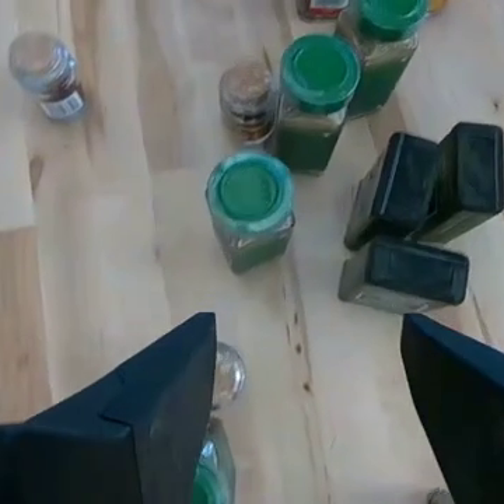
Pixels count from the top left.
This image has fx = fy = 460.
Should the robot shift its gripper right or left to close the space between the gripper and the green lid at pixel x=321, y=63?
Right

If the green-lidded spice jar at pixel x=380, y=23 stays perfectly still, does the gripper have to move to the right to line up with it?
Yes

